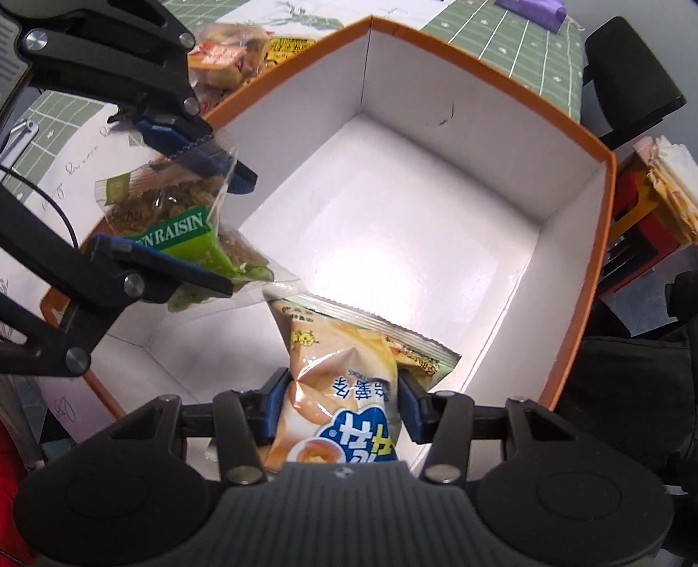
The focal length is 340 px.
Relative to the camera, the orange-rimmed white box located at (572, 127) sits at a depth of 18 centimetres.
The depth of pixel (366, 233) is 26 centimetres.
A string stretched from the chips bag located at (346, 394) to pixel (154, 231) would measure 9 centimetres.
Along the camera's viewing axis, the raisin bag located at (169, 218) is 10 centimetres out.
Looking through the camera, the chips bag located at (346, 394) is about 12 centimetres away.
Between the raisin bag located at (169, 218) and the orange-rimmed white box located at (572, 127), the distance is 25 centimetres.
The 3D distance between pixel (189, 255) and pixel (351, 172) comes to 20 centimetres.
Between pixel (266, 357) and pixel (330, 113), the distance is 20 centimetres.
